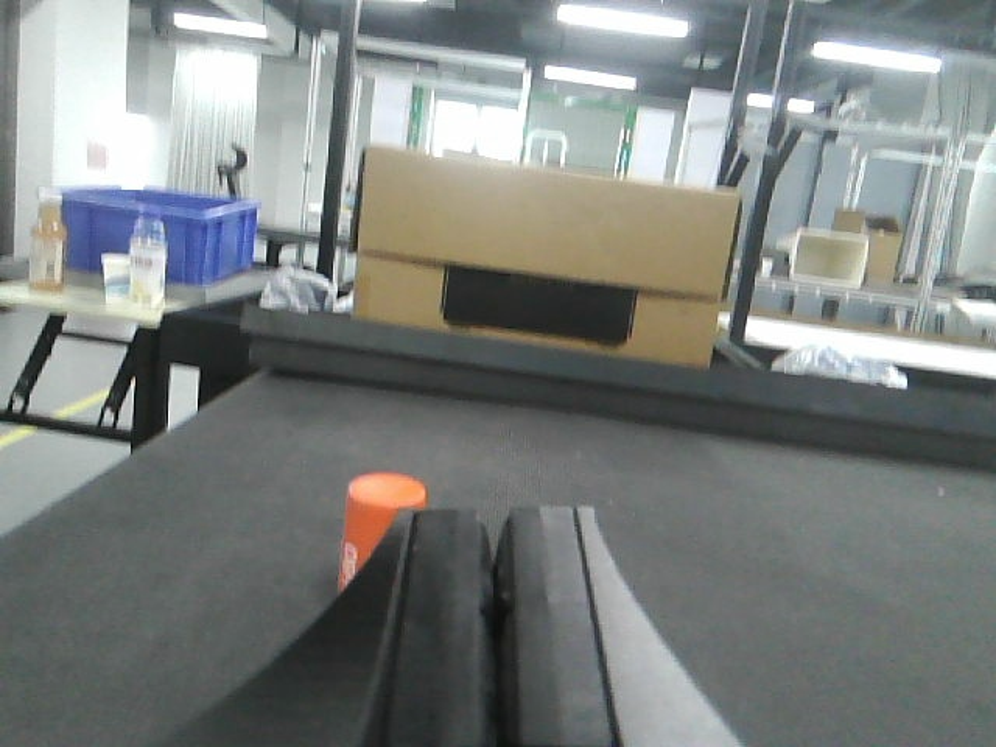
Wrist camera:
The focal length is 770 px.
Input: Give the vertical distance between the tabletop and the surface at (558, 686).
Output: 206 millimeters.
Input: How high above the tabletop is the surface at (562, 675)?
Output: 206 millimeters.
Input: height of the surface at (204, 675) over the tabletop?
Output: 0 millimeters.
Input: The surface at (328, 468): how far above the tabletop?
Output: 0 millimeters.
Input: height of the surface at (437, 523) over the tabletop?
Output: 207 millimeters.
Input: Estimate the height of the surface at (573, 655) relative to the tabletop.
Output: 206 millimeters.
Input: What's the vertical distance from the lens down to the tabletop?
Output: 253 millimeters.
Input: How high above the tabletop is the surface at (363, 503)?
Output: 79 millimeters.
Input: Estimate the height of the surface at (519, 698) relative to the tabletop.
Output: 204 millimeters.
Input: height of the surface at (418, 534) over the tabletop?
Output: 206 millimeters.
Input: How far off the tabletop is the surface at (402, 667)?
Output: 203 millimeters.
